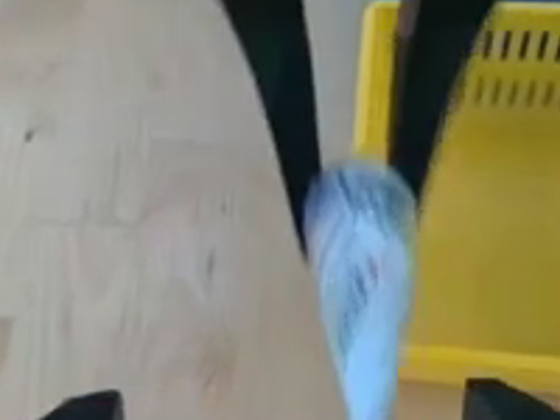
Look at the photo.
Query: How far apart are the surface at (x=135, y=152) and the surface at (x=438, y=12) in real space, point to point? No need to be exact.
Result: 23cm
Query: The surface at (x=340, y=191) is how far from the camera? No need to be exact.
Result: 19cm
Query: Camera-to-surface at (x=158, y=32) range? No need to be exact.
Result: 44cm
Query: ok so the surface at (x=432, y=413) and the surface at (x=135, y=152), which one is further away from the camera in this shot
Result: the surface at (x=135, y=152)
Query: Along the viewing direction, how far away is the surface at (x=399, y=208)? No need to be exact.
Result: 19cm
